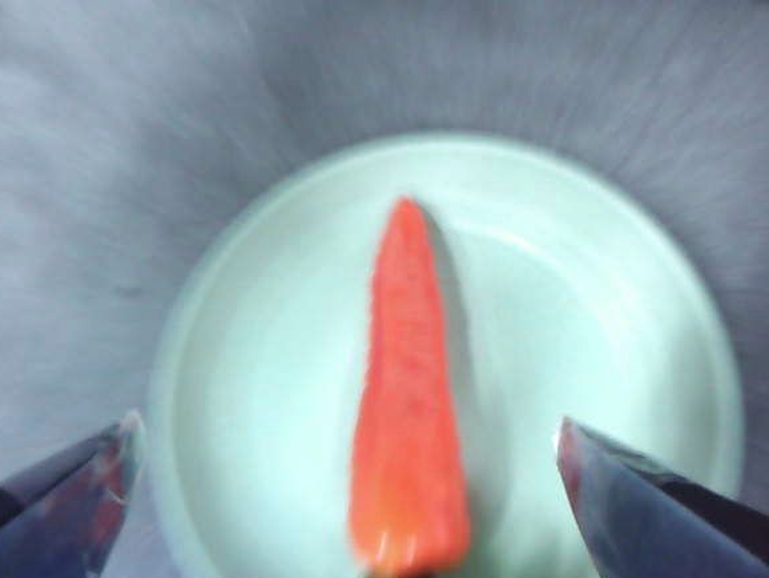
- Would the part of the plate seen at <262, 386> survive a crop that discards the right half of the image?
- Yes.
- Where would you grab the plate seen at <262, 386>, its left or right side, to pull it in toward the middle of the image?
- Right.
